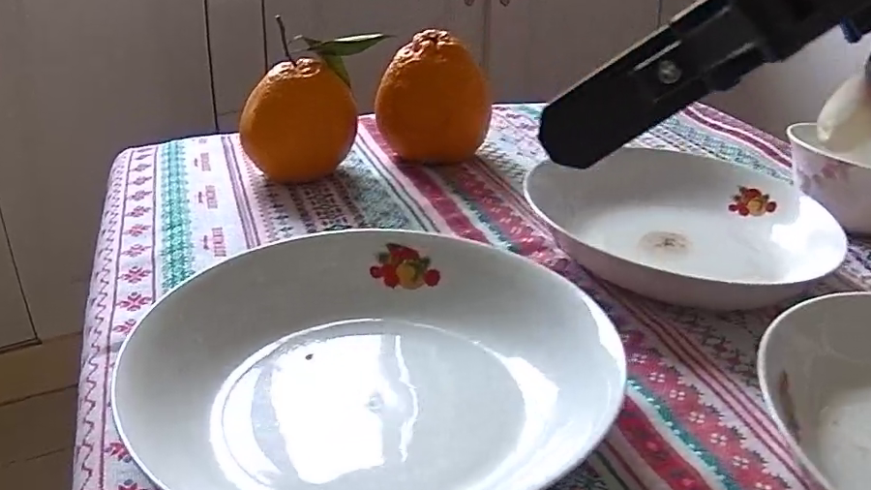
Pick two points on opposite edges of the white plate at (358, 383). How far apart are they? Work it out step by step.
Actual size ≈ 17.6 cm
Opposite edges: (114, 413), (623, 356)
Size in pixels = sqrt((623 - 114)^2 + (413 - 356)^2) = 512 px
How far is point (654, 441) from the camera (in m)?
0.265
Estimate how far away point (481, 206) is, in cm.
44.0
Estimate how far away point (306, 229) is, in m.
0.407
